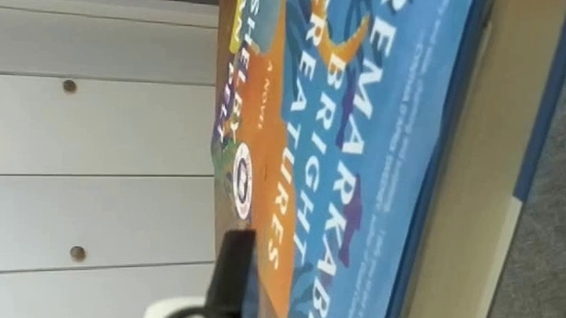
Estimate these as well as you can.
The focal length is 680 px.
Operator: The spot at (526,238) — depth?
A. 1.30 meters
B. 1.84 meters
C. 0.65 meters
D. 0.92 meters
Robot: D.
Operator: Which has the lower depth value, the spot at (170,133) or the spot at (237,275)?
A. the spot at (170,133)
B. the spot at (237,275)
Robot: B.
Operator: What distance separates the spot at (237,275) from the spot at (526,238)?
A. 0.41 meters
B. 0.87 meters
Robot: B.
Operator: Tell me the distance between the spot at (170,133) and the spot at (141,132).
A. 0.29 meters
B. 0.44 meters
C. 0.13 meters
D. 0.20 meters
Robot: C.
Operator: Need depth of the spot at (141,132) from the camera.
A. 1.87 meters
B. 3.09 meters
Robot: B.
